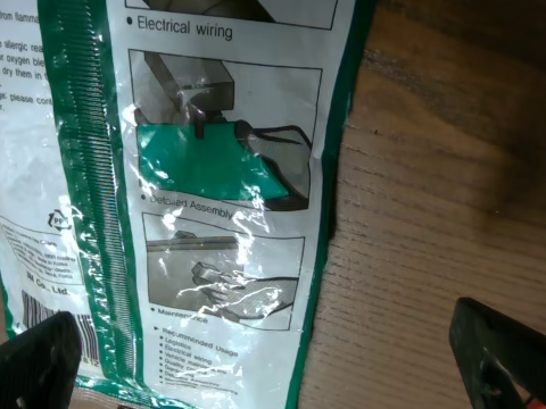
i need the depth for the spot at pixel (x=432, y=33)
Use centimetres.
About 9.4cm.
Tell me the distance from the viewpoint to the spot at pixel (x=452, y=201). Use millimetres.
Looks like 113mm.
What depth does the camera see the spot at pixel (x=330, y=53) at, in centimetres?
Around 9.4cm.
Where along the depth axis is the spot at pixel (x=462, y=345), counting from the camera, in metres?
Roughly 0.094m from the viewpoint.
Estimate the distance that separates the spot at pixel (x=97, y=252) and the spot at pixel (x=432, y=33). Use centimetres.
The distance is about 12.3cm.
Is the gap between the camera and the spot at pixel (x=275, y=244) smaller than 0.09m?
No
